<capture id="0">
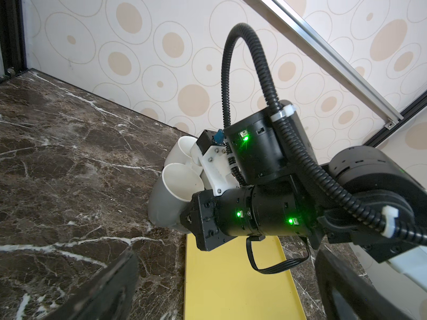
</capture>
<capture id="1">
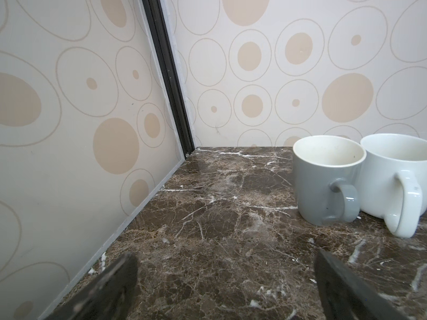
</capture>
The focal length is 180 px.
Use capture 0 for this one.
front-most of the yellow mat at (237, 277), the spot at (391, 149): The yellow mat at (237, 277)
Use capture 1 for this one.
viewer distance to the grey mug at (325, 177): 0.191 m
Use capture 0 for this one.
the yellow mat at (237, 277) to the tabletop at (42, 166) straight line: 0.408 m
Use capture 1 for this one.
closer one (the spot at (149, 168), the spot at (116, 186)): The spot at (116, 186)
